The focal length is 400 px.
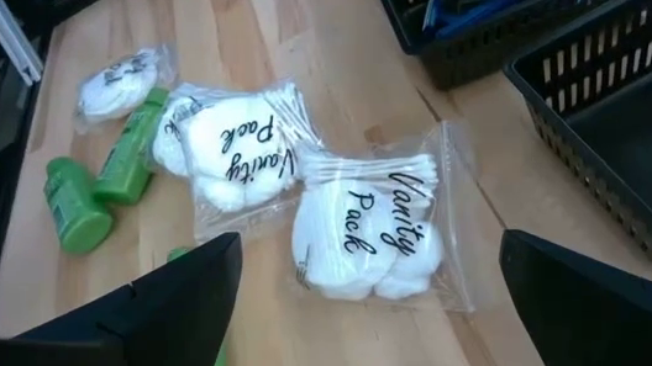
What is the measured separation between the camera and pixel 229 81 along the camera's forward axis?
342mm

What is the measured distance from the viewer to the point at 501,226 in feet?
0.644

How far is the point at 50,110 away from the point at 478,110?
440mm

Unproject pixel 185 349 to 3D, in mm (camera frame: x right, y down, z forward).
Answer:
(-26, 32, 77)

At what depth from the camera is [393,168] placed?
215 mm

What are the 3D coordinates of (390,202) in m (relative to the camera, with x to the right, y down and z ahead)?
(0.033, 0.010, 0.200)

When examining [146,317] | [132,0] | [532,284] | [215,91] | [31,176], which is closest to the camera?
[146,317]

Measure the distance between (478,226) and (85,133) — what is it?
366mm

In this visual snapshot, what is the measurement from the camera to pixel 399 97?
262 millimetres

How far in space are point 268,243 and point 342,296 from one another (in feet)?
0.217

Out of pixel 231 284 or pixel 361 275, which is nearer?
pixel 231 284

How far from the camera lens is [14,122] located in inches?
18.46

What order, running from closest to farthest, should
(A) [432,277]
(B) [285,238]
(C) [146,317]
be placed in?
(C) [146,317] < (A) [432,277] < (B) [285,238]

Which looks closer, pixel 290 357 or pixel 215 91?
pixel 290 357

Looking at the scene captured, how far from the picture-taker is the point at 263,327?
0.221 meters

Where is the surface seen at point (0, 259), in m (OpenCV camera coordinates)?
(-0.271, 0.064, 0.344)

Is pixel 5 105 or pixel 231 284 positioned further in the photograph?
pixel 5 105

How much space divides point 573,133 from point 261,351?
18.2cm

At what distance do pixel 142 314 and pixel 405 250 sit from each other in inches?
5.58

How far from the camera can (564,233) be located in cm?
18.3

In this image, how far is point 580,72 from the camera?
18.9 cm

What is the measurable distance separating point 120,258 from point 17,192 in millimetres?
176

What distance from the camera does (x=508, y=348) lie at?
17.0cm
